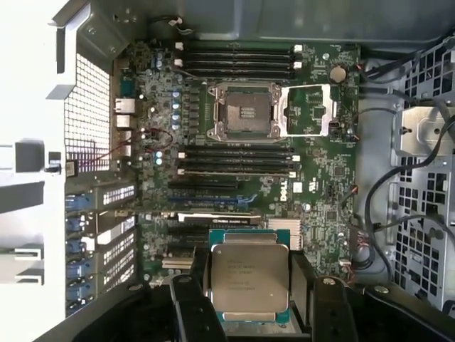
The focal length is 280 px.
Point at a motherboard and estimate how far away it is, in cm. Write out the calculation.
Location: (244, 142)
Endpoints: (130, 163), (355, 161)
Apparent size = √((355 − 130)² + (163 − 161)²) = 225 px
True size ≈ 29.2 cm
Distance = focal length × true size ÷ apparent size = 280 × 29.2 ÷ 225 = 36.3 cm
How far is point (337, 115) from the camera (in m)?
0.361
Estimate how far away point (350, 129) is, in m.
0.361
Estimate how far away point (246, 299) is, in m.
0.155
